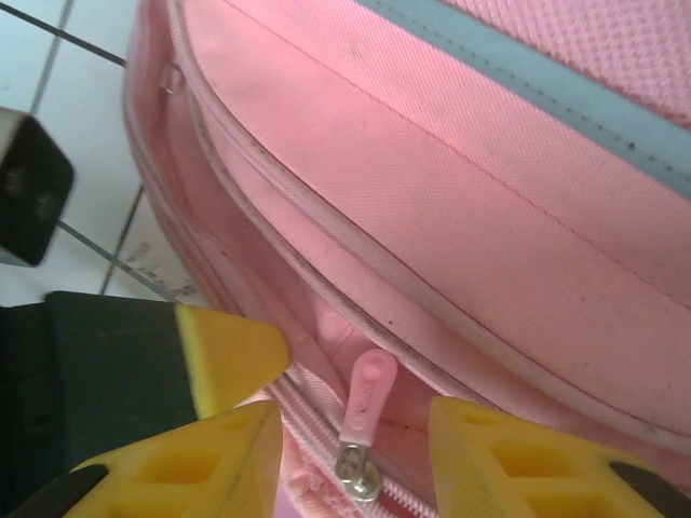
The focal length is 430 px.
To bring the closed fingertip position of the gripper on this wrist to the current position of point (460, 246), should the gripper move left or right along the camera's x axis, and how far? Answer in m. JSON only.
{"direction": "right", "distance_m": 0.027}

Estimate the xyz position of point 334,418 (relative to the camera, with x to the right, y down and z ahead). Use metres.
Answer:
(-0.003, 0.049, 0.134)

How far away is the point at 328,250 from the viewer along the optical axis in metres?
0.13

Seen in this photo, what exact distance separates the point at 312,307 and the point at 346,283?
0.078 ft

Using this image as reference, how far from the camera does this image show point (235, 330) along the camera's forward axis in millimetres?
129

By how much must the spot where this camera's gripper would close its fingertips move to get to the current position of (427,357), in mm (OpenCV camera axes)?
(21, -8, 25)

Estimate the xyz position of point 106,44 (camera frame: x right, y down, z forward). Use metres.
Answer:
(-0.134, -0.123, 0.237)

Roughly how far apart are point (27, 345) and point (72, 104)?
192mm

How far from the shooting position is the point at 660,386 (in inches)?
3.51

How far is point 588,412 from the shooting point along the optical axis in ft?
0.32

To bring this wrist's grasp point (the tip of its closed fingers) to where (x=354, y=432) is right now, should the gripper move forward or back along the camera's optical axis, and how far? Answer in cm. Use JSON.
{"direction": "forward", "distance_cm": 3.0}

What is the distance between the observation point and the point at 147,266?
8.97 inches

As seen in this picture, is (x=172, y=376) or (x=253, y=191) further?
(x=253, y=191)

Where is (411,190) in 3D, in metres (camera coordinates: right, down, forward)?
(0.017, -0.019, 0.111)

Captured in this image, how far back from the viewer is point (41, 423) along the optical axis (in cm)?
10.7

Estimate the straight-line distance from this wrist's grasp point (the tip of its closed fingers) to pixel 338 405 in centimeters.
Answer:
4.3

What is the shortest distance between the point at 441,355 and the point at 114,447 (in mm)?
86

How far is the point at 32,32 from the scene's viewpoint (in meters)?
0.26

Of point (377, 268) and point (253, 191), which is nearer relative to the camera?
point (377, 268)

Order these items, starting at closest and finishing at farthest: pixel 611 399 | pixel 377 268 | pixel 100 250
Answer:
pixel 611 399 → pixel 377 268 → pixel 100 250

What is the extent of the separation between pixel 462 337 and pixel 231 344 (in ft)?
0.22

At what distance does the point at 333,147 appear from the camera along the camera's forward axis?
4.78 inches

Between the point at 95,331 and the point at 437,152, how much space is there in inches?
4.01

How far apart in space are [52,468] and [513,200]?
0.431ft

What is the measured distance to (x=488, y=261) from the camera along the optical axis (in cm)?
10.4

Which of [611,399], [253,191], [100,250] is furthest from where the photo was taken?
[100,250]

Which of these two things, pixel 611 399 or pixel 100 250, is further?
pixel 100 250
